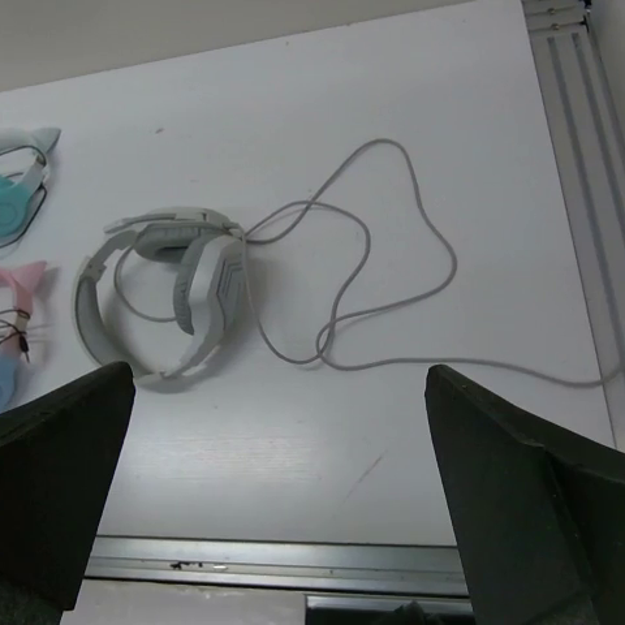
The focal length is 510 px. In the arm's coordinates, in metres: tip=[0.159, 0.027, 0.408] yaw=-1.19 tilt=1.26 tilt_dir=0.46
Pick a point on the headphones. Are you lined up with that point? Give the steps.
Headphones: pixel (211, 289)
Where the gripper would land if lowered straight down: (390, 473)
Gap right in the image ≈ -0.164 m
Gap up in the image ≈ 0.179 m
Image right, in the arm's axes = (cos(yaw), sin(yaw)) = (cos(-1.19), sin(-1.19)) = (0.372, -0.928)
Image up, in the arm's axes = (-sin(yaw), cos(yaw)) = (0.928, 0.372)
Move = gap right × image right + gap up × image up = -0.164 × (0.372, -0.928) + 0.179 × (0.928, 0.372) = (0.105, 0.219) m
New position = tip + move = (0.159, 0.027) + (0.105, 0.219) = (0.264, 0.246) m
Distance to move = √(0.105² + 0.219²) = 0.243 m
Lined up (within 0.02 m)? 0.243 ≥ 0.02, so no
